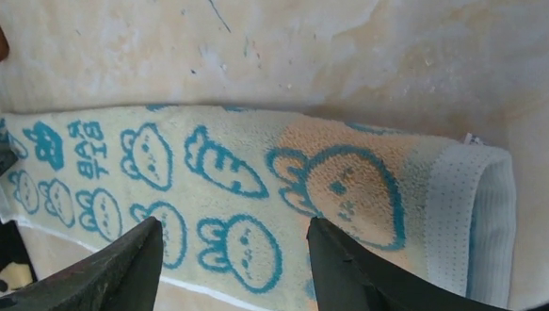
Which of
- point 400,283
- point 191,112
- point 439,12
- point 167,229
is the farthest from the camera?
point 167,229

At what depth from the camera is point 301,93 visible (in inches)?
8.17

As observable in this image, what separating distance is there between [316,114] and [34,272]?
45.8cm

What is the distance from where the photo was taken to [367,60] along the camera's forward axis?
0.605 feet

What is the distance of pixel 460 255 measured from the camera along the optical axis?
154mm

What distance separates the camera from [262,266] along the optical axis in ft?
0.789

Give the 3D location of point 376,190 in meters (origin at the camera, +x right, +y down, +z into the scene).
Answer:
(0.043, 0.015, 0.174)

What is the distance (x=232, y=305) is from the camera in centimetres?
27.4

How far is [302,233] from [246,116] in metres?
0.069

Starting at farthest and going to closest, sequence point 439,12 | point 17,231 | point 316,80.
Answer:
point 17,231
point 316,80
point 439,12

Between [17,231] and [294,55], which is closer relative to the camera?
[294,55]

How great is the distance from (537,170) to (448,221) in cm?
3.8

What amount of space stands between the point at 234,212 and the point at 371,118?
99 millimetres

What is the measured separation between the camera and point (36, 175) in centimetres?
40.0

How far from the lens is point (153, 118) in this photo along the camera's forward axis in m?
0.264

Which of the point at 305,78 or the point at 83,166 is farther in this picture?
the point at 83,166

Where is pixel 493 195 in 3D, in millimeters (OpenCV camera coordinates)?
(83, 15, 159)

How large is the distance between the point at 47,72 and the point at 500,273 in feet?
1.222

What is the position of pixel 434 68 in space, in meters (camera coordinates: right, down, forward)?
(0.064, -0.035, 0.169)

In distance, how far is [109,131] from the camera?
30.0cm

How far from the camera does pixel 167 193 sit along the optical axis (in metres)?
0.274

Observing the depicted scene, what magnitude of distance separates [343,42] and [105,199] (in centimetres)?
23.9

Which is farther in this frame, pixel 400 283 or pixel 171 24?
pixel 171 24
